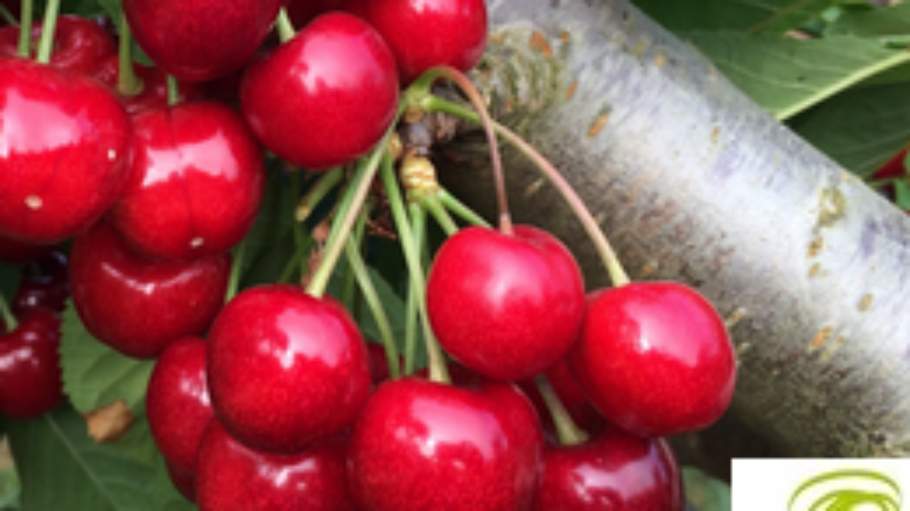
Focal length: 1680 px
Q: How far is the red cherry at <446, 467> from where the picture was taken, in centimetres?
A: 22.7
